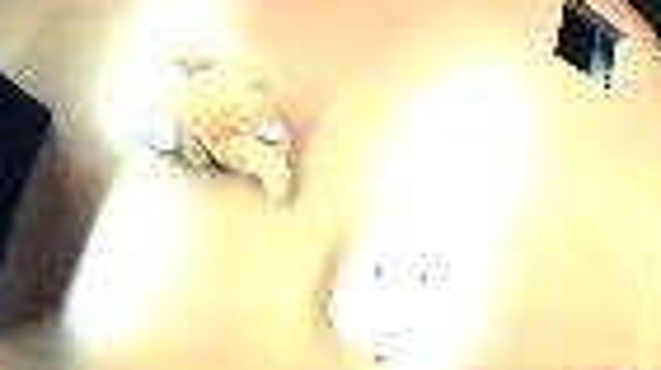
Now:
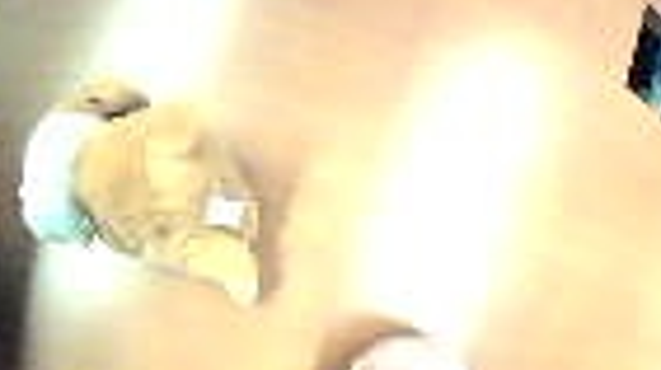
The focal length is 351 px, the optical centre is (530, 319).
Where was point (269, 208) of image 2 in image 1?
[295, 137]
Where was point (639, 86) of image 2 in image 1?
[575, 59]
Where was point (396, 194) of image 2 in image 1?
[385, 132]
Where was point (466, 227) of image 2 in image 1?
[438, 156]
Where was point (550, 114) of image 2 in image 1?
[496, 77]
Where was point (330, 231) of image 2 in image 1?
[339, 157]
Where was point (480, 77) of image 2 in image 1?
[440, 54]
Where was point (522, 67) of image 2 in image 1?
[471, 46]
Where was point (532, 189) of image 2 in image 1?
[486, 130]
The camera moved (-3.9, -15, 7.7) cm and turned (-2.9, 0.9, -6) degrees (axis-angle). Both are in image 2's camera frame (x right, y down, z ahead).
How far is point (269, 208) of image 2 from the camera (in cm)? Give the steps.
Match in image 1: (295, 137)
Lens distortion: too large to triangulate
Depth ≈ 21.9 cm
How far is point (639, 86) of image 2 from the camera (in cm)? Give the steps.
Match in image 1: (575, 59)
Lens distortion: too large to triangulate
Depth ≈ 40.6 cm
